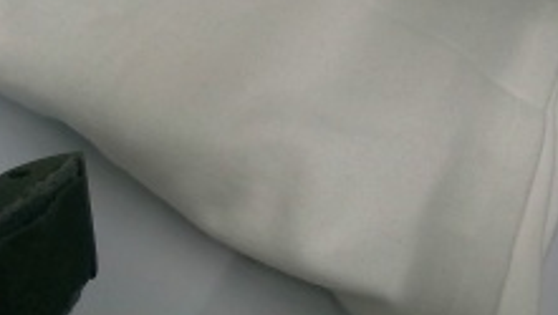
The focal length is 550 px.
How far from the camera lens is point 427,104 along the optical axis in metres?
0.151

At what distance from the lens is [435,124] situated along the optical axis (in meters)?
0.148

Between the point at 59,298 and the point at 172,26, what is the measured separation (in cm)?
8.8

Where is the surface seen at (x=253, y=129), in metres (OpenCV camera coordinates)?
(-0.006, -0.007, 0.136)

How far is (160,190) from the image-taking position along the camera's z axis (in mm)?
140

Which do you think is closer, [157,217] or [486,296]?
[486,296]

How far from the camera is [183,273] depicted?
0.476 ft

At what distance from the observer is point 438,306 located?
0.122m

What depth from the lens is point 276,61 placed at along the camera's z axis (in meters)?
0.148

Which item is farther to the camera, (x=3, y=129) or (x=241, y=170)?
(x=3, y=129)

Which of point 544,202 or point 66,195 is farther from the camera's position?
point 544,202

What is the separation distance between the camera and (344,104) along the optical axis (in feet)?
0.477

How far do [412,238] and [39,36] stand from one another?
0.106 m

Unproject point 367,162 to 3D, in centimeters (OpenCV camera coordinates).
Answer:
(2.3, 0.1, 13.8)

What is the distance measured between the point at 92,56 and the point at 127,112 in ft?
0.059

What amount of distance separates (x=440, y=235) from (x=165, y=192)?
69 millimetres

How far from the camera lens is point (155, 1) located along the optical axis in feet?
0.496

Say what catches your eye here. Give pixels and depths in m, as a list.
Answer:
- towel [281, 71]: 0.147 m
